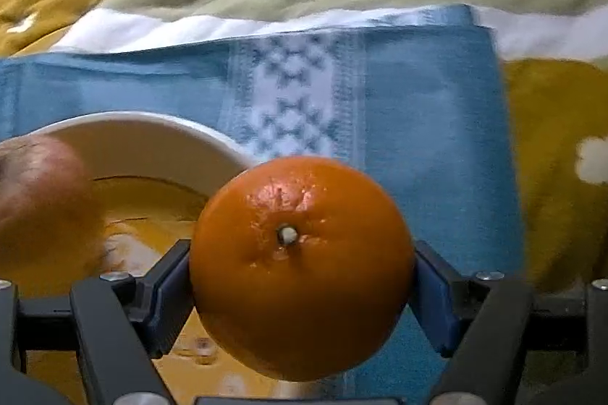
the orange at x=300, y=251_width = 5.2 centimetres
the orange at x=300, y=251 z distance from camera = 11.4 centimetres
